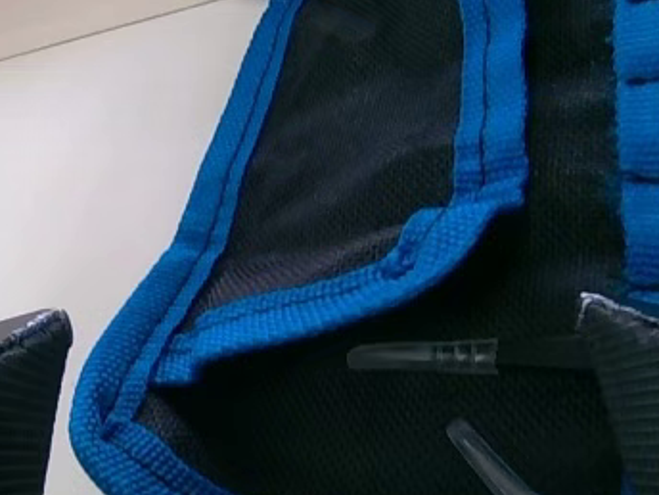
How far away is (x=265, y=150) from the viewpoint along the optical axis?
0.506ft

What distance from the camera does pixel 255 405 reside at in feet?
0.38

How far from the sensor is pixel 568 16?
14.3cm

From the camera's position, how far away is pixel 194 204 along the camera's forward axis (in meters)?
0.15

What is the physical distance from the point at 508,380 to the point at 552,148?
0.133ft

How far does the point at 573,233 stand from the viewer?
116mm

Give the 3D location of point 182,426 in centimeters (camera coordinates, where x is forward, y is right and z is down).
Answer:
(11.4, -2.3, 2.8)

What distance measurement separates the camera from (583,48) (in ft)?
0.45

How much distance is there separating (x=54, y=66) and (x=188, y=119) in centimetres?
7.4

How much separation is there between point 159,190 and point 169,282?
0.108 ft

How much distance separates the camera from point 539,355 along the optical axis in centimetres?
10.7

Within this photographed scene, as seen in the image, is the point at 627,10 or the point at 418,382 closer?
the point at 418,382

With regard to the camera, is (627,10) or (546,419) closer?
(546,419)

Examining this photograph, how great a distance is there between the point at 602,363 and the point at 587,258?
2.2 cm

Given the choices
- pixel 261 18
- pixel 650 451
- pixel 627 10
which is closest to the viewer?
pixel 650 451

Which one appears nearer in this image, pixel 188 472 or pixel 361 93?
pixel 188 472

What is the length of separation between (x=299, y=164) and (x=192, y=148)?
3.1cm

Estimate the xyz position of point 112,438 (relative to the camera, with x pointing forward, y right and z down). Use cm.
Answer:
(11.0, -3.3, 2.9)

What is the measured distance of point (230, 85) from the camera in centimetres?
17.4

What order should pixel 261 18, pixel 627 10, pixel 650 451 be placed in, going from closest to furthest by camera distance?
pixel 650 451, pixel 627 10, pixel 261 18

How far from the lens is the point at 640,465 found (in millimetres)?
88

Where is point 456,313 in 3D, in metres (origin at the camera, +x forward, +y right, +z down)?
(0.116, 0.019, 0.010)
